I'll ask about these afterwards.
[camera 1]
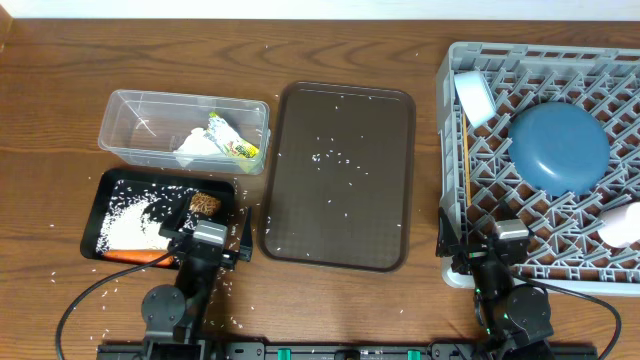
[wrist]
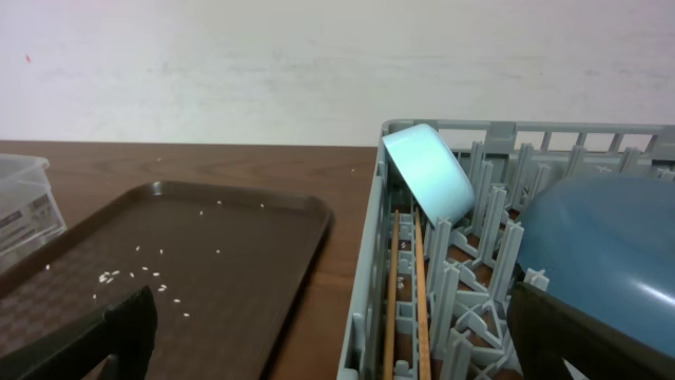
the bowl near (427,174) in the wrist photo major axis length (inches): 3.9
